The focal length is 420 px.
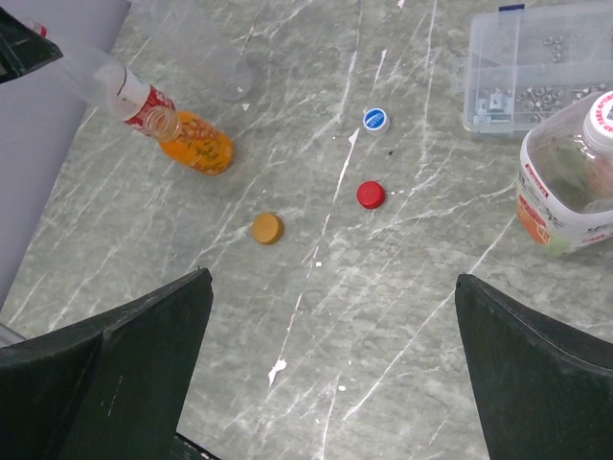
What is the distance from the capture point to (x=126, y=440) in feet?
0.323

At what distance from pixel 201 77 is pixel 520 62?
1.306 ft

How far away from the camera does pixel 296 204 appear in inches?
21.02

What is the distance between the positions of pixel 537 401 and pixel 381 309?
38.5 cm

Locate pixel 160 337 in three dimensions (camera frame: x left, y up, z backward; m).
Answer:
(0.038, -0.028, -0.114)

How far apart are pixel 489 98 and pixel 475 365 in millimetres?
379

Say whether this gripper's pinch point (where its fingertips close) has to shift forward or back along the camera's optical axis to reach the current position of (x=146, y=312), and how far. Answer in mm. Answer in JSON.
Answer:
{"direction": "back", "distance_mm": 42}

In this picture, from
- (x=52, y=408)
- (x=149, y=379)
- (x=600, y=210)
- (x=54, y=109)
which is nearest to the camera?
(x=52, y=408)

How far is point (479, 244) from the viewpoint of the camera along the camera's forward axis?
42.8cm

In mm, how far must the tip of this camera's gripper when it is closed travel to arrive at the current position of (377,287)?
328

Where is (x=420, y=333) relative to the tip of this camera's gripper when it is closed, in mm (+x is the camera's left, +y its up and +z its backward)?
(-113, -92, -286)

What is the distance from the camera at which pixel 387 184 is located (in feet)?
1.600

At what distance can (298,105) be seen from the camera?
22.29 inches

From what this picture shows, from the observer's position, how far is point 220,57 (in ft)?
1.800

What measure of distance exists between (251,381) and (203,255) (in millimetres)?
179

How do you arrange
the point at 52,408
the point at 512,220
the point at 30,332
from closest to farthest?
the point at 52,408, the point at 512,220, the point at 30,332

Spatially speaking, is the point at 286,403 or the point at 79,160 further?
the point at 79,160

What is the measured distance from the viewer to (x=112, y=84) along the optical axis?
0.478 metres

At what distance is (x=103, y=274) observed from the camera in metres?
0.648

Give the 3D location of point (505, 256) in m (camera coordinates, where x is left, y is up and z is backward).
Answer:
(-0.208, -0.028, -0.415)

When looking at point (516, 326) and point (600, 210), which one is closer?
point (516, 326)

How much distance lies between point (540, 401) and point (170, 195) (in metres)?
0.607

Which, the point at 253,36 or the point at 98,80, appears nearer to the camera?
the point at 98,80

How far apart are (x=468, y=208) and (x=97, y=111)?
2.080 ft

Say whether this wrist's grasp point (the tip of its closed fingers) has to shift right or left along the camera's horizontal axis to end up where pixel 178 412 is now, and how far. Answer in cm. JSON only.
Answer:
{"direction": "left", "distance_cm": 4.7}

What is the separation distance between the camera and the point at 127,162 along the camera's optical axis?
680 millimetres

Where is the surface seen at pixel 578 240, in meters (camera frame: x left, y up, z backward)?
(-0.215, -0.008, -0.308)
